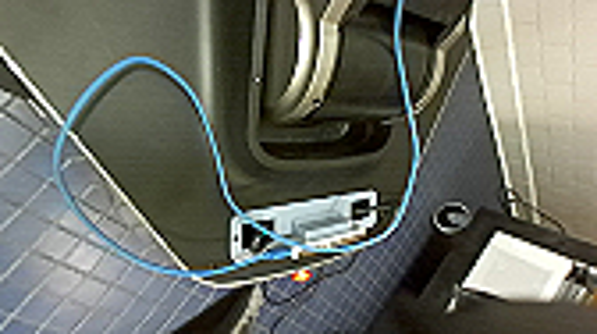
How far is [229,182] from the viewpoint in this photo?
31.2 cm

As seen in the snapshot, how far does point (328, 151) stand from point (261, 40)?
0.16 m

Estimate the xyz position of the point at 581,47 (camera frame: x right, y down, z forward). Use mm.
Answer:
(832, -372, 918)

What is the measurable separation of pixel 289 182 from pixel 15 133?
0.42m

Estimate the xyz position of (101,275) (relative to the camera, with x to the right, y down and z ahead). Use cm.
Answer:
(-35.5, 18.3, 58.4)

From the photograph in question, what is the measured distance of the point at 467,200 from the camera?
1415 mm

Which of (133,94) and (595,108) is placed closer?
(133,94)

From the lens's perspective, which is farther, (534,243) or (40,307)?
(534,243)

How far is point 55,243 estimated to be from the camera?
527 mm

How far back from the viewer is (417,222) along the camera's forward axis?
1.21 metres

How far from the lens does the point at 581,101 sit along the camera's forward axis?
40.95 inches

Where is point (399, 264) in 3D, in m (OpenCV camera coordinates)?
(0.403, 0.340, 1.217)

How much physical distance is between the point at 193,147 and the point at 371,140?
0.23 m

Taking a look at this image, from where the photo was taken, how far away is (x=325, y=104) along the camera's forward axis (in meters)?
0.27

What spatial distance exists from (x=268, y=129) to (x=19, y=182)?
40.6cm

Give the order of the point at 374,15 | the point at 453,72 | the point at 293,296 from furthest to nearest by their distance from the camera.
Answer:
the point at 293,296
the point at 453,72
the point at 374,15

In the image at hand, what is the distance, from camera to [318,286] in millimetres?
969

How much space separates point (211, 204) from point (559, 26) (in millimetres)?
1138

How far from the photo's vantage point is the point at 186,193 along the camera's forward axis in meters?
0.29

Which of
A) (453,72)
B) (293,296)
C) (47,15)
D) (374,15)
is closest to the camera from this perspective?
(47,15)

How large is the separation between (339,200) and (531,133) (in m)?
1.26

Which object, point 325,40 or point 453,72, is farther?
point 453,72

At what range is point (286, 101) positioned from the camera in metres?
0.26
